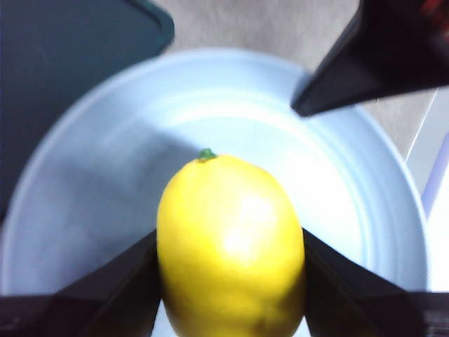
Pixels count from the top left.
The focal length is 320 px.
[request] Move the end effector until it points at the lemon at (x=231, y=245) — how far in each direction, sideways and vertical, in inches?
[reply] Translate 0.0 inches to the left and 0.7 inches up.
